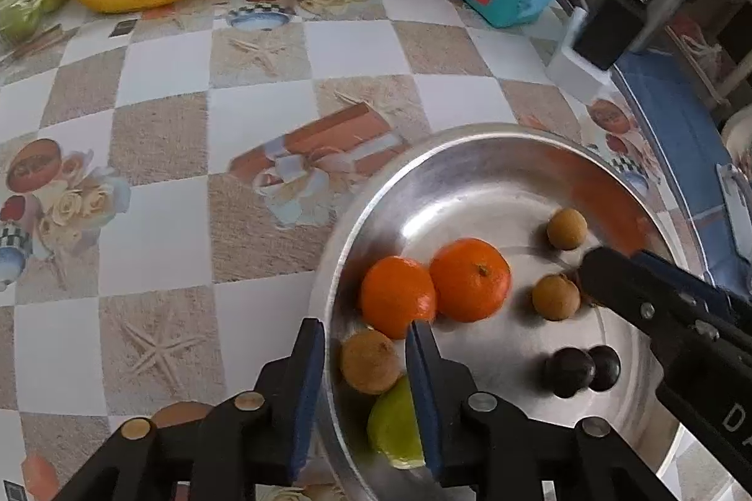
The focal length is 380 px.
**Question:** i wonder if the brown round fruit at (370, 361) is wider than 0.01 m
[1] Yes
[2] No
**Answer:** 1

**Question:** Along the viewing direction, how far away is the brown round fruit at (370, 361)?
[1] 0.143 m
[2] 0.202 m
**Answer:** 1

**Question:** What distance is there between the tangerine at (469, 272) and the steel bowl at (494, 182)?
[1] 0.139 m
[2] 0.073 m
**Answer:** 2

**Question:** What depth does the camera see the steel bowl at?
[1] 0.463 m
[2] 0.209 m
[3] 0.689 m
[4] 0.311 m
**Answer:** 2

